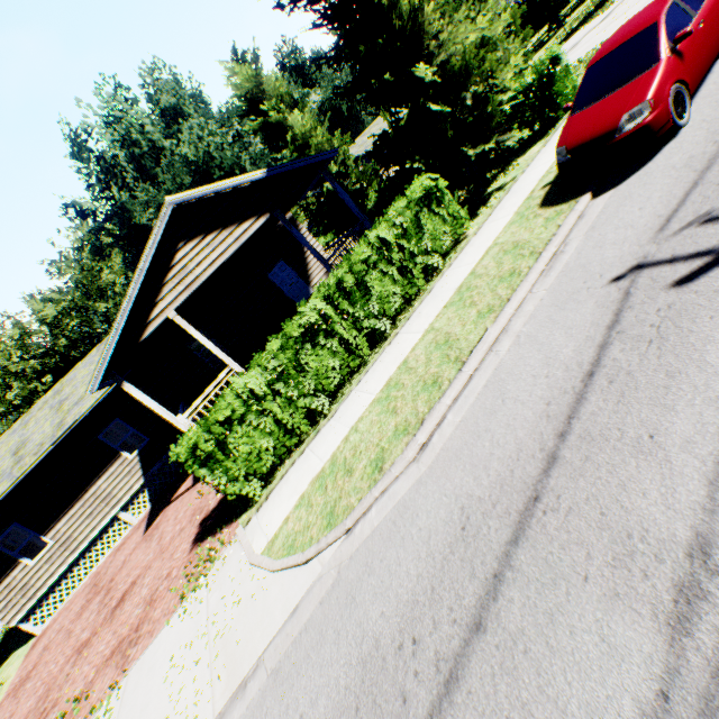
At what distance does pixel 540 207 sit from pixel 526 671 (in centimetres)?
827

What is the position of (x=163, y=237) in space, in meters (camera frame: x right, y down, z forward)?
(-6.11, -3.80, 11.20)

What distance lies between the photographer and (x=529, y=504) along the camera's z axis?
3557 millimetres

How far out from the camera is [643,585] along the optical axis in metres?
2.55

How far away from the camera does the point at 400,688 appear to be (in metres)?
3.21

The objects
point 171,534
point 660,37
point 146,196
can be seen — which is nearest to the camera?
point 660,37

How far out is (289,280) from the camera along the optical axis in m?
18.0

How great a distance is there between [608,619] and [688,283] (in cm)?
361

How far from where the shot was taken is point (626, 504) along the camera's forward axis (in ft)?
9.72

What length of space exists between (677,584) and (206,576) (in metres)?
7.84

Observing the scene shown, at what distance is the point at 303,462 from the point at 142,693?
451 centimetres

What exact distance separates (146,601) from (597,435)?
1049cm

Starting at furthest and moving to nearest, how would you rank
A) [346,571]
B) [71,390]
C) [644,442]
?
[71,390] → [346,571] → [644,442]

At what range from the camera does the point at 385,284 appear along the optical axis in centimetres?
928

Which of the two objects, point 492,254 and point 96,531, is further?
point 96,531

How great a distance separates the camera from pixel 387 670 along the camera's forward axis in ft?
11.2

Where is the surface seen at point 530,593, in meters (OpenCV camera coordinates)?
(1.43, 1.96, 3.01)

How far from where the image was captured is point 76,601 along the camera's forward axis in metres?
13.5

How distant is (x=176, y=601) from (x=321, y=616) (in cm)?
501

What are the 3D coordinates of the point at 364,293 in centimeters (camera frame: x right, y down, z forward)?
(13, -167, 914)

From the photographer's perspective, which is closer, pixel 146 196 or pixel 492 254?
pixel 492 254

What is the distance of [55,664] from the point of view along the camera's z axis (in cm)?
1030
